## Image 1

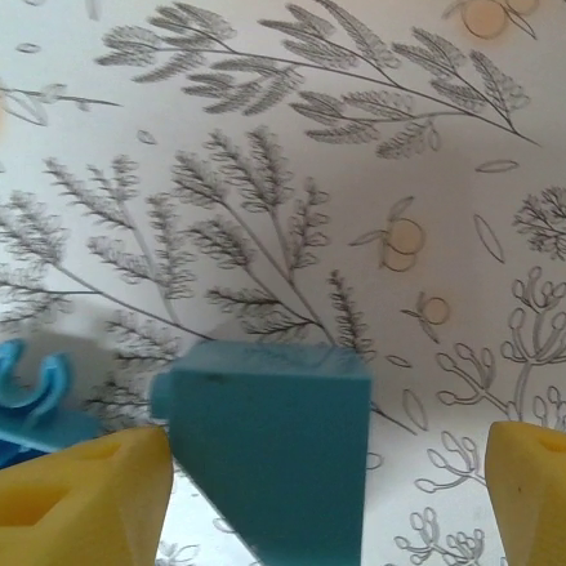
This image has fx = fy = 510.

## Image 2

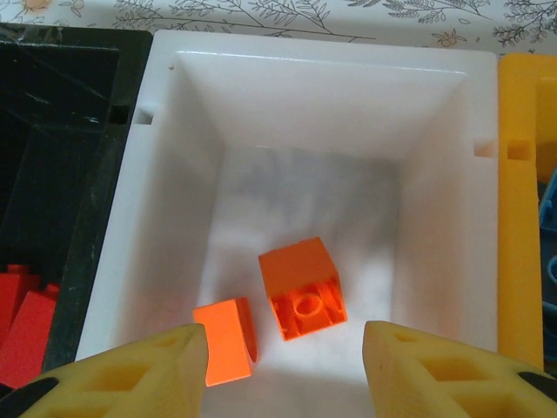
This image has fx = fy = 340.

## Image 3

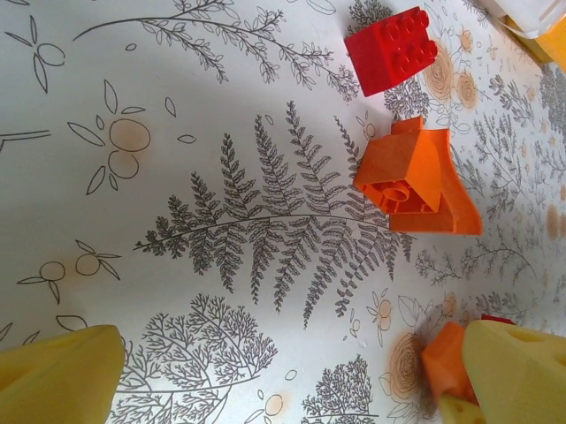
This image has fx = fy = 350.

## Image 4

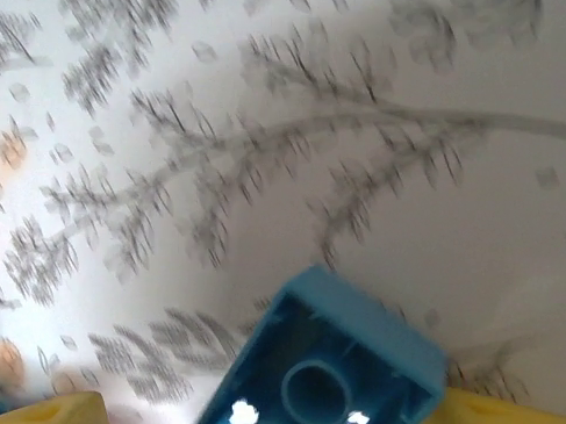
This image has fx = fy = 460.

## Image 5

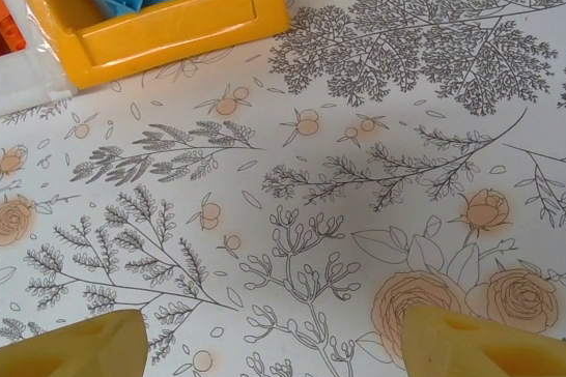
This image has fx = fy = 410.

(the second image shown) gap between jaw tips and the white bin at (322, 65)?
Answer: 91 mm
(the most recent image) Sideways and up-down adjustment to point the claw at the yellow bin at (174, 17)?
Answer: left: 47 mm, up: 57 mm
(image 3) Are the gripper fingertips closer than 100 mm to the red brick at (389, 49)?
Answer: no
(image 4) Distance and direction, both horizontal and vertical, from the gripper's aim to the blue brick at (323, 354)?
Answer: right: 11 mm, up: 19 mm
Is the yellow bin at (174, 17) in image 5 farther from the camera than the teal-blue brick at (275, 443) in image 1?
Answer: yes
